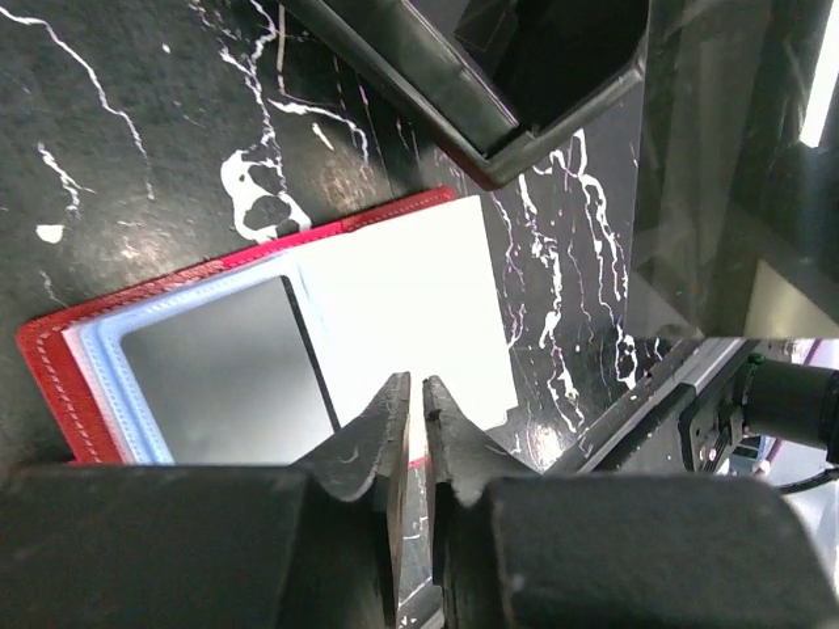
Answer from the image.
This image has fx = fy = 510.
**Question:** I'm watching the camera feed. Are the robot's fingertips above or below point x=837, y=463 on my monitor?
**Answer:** above

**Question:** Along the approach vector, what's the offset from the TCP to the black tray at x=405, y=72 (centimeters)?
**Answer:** 8.4

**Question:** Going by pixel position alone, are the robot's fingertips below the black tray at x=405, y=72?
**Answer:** yes

